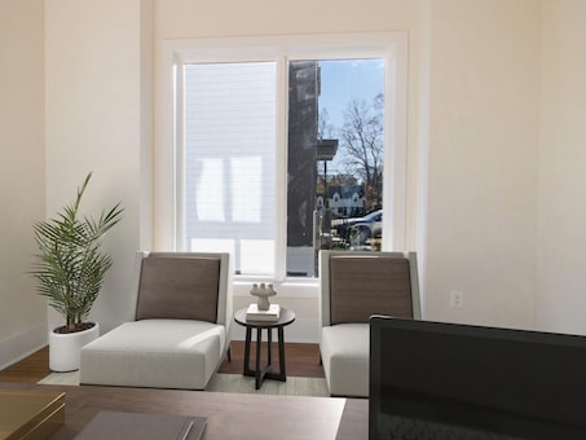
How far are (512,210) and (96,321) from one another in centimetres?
329

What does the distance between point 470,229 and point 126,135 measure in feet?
8.90

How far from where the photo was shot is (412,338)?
0.67 metres

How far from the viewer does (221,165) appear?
12.0 feet

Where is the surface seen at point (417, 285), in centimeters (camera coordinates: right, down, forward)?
(77, 41, 276)

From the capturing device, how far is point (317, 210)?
3672mm

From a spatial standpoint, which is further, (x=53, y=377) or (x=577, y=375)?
(x=53, y=377)

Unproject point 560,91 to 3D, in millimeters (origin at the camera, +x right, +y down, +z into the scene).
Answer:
(1702, -822, 2964)

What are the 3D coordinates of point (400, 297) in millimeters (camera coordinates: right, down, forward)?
(658, 483, 2727)

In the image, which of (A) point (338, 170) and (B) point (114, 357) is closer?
(B) point (114, 357)

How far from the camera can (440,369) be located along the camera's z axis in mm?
652

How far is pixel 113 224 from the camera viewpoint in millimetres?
3085

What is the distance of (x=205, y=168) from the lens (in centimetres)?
367

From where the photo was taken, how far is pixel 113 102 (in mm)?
3310

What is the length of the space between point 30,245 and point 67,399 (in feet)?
8.92

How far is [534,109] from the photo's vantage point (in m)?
3.24

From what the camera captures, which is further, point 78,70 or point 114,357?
point 78,70

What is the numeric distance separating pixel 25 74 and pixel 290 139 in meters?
2.12

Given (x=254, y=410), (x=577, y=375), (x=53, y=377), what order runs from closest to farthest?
(x=577, y=375)
(x=254, y=410)
(x=53, y=377)

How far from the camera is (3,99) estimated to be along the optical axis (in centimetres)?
282

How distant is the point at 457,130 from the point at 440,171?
316mm

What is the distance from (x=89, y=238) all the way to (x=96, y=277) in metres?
0.33

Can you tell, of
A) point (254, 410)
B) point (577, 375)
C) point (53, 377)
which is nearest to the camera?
point (577, 375)
